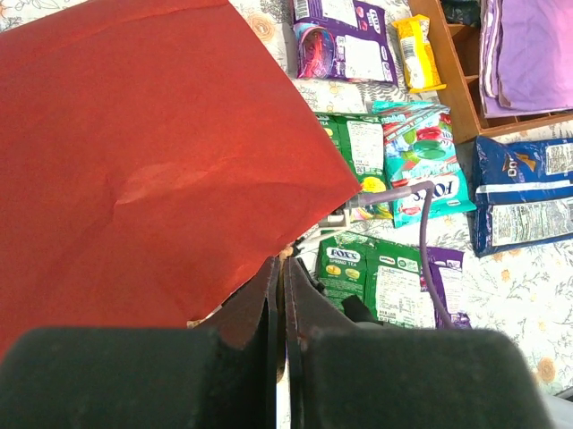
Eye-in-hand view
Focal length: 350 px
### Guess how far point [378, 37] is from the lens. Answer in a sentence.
In this image, the depth of point [378, 37] is roughly 50.6 cm.

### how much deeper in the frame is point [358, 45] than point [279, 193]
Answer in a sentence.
The distance from the camera to point [358, 45] minus the distance to point [279, 193] comes out to 22.0 cm.

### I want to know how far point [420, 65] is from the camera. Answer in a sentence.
Point [420, 65] has a depth from the camera of 52.0 cm.

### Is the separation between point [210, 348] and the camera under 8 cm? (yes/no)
yes

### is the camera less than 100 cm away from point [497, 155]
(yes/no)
yes

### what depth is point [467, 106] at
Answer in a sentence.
The range from the camera to point [467, 106] is 51.1 cm.

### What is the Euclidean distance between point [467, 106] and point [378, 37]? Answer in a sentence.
Point [467, 106] and point [378, 37] are 16.7 cm apart.

